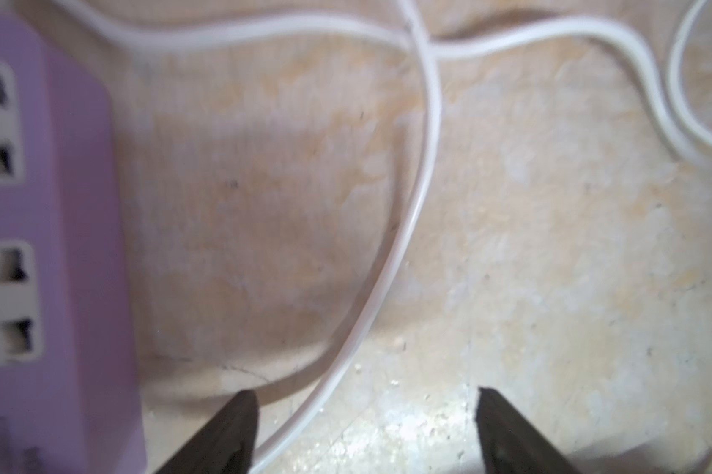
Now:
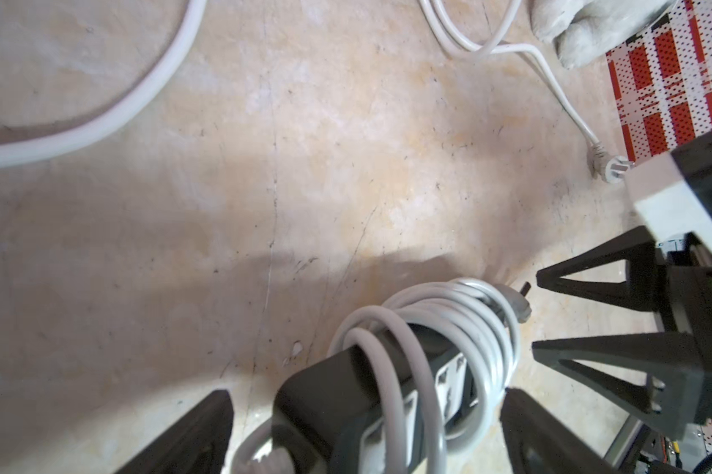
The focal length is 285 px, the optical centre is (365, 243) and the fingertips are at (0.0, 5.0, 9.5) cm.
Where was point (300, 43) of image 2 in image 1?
[501, 213]
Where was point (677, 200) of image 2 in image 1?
out of view
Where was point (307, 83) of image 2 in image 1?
[505, 260]
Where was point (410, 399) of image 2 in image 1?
out of view
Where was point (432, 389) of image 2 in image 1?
out of view
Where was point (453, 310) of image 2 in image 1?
out of view
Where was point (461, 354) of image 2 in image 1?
out of view
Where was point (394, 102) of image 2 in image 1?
[602, 253]
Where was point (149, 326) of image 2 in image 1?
out of view
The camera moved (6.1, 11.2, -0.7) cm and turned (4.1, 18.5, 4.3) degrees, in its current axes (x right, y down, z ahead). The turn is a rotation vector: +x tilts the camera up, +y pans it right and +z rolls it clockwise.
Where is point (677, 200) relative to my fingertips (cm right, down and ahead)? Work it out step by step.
Match in image 1: out of view, so can't triangulate
Depth ≈ 12.9 cm
Right of the camera ≈ 14.2 cm
Down from the camera ≈ -1.8 cm
Offset = (right, down, depth) − fingertips = (14.2, -1.8, 12.9) − (0.0, 5.0, 9.5) = (14.2, -6.8, 3.4) cm
Between the fingers? no
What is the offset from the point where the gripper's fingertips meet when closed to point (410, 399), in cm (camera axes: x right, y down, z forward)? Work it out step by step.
Match in image 1: out of view, so can't triangulate
Depth ≈ 10.8 cm
Right of the camera ≈ 1.7 cm
Down from the camera ≈ 5.5 cm
Offset = (right, down, depth) − fingertips = (1.7, 5.5, 10.8) − (0.0, 5.0, 9.5) = (1.7, 0.5, 1.3) cm
Between the fingers? maybe
